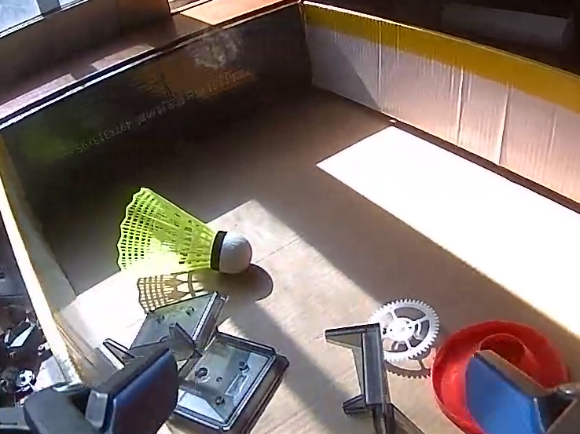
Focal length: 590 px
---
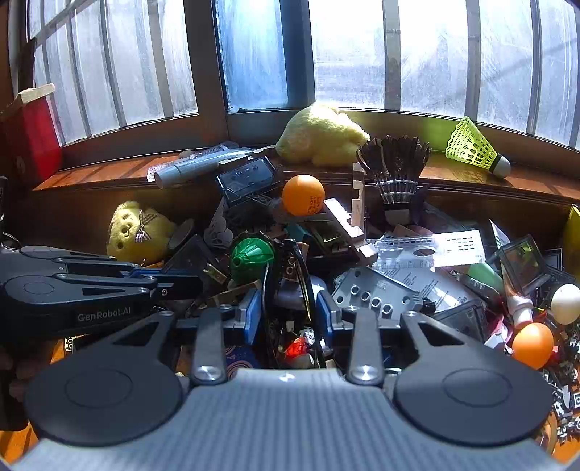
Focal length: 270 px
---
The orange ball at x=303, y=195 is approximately 4 cm in width.
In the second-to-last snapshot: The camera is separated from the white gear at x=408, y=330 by 32 cm.
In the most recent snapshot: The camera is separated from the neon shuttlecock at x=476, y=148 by 25 cm.
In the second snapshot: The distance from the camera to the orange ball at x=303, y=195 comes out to 24 cm.
